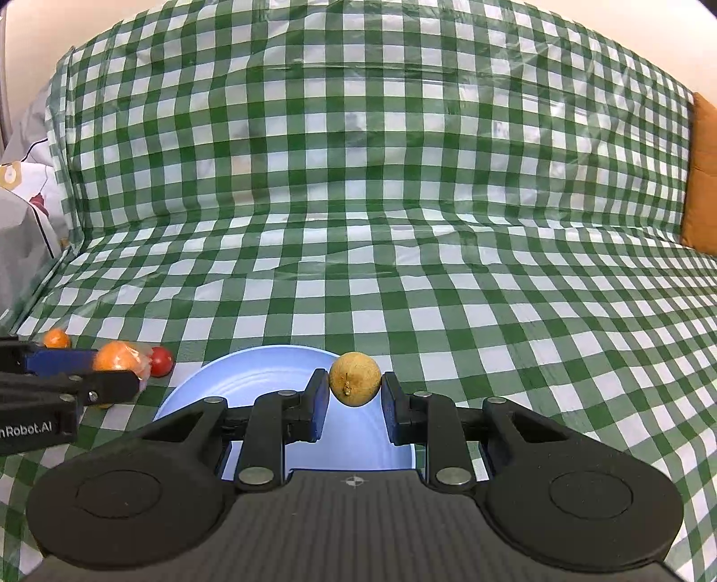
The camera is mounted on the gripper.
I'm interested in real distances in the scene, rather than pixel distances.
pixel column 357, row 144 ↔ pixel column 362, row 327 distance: 31.0 centimetres
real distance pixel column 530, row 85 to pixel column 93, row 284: 77.9 centimetres
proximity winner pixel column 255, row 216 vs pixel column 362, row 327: pixel column 362, row 327
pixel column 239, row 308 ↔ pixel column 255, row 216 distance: 21.7 centimetres
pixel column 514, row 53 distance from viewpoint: 41.4 centimetres
